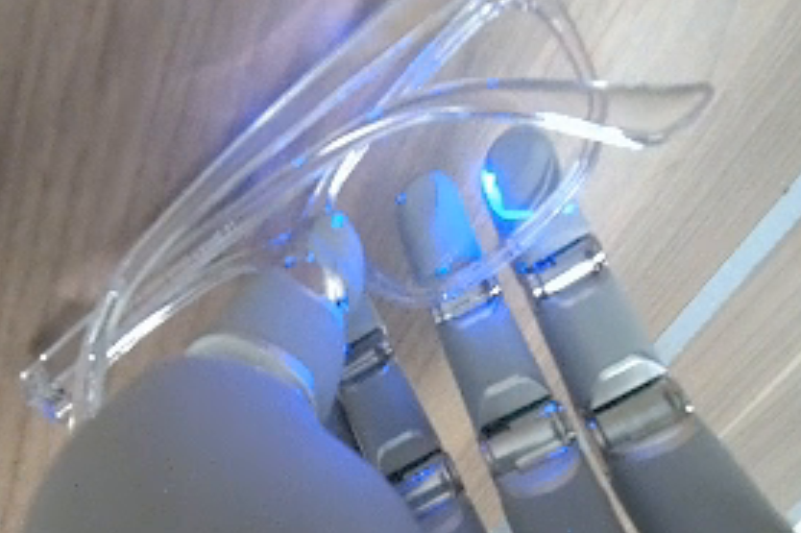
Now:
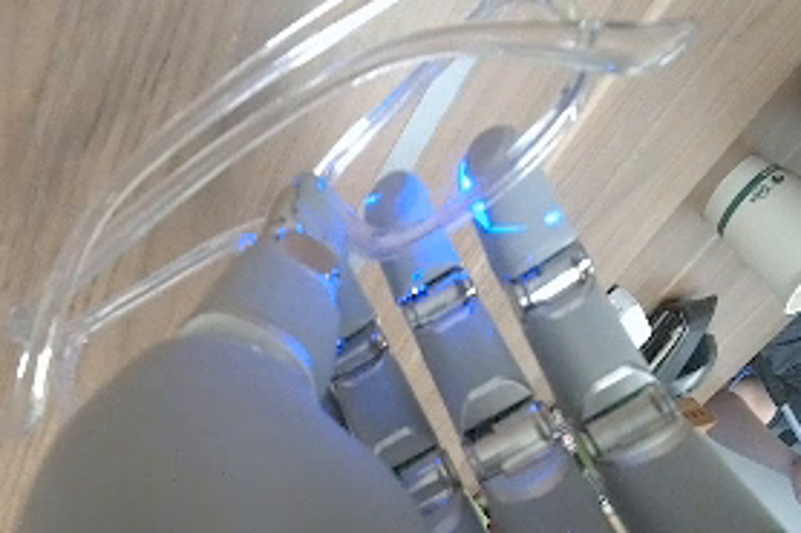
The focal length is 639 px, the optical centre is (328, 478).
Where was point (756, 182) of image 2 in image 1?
out of view
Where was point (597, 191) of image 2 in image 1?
out of view
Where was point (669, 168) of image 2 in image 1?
out of view
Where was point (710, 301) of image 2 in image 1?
out of view
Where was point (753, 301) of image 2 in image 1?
out of view
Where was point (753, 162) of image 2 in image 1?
out of view
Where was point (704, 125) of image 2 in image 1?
out of view
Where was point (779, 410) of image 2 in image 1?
out of view
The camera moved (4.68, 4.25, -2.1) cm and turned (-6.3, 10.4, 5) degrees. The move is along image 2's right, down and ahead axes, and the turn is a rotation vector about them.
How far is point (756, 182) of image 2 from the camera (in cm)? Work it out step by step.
Match in image 1: out of view, so can't triangulate
Estimated depth: about 53.4 cm
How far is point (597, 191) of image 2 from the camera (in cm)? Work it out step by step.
Match in image 1: out of view, so can't triangulate
Estimated depth: about 38.6 cm
